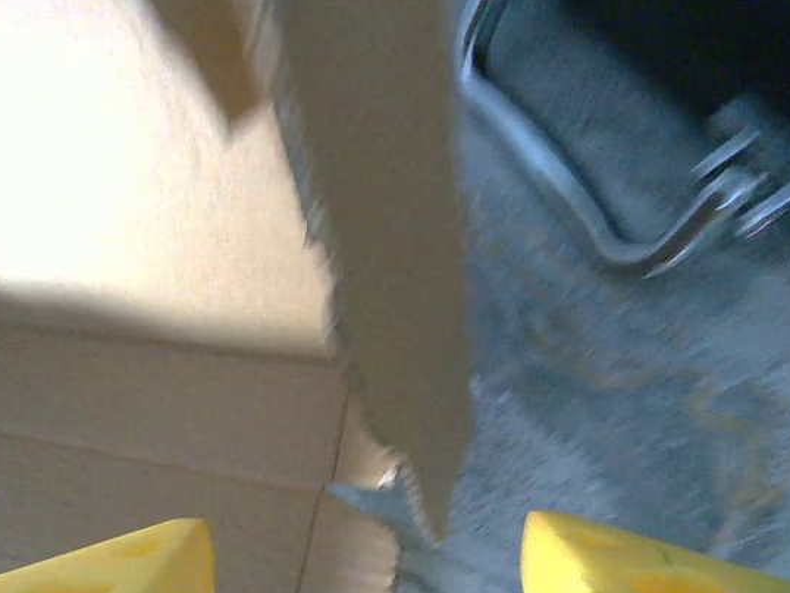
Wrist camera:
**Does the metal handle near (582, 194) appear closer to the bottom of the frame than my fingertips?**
no

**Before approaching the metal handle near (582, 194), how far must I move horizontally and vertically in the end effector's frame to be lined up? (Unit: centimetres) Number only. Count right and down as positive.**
[+5.9, -3.8]

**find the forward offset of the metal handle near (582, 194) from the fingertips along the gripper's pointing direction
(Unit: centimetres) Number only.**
8.5

